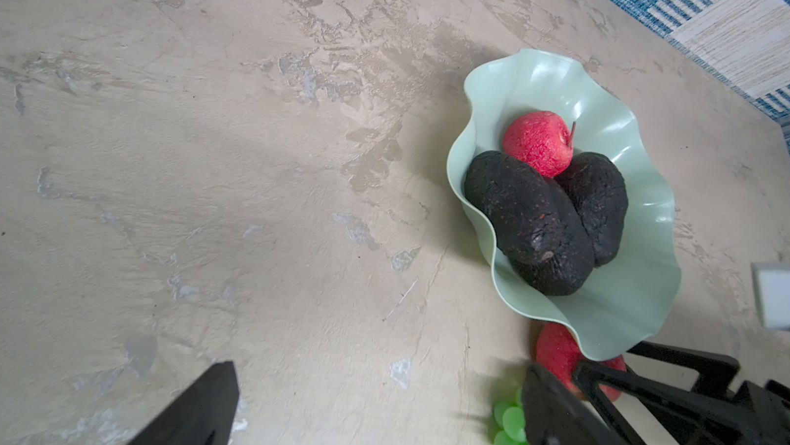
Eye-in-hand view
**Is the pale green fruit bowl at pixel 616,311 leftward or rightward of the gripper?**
right

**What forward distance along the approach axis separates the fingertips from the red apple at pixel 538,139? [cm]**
19.9

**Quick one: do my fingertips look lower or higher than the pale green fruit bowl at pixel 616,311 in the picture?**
lower

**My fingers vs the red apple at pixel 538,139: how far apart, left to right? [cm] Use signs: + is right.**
13.5

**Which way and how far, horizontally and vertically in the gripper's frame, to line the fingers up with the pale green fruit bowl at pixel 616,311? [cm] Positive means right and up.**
18.7, -10.2

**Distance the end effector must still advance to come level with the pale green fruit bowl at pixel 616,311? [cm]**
12.7

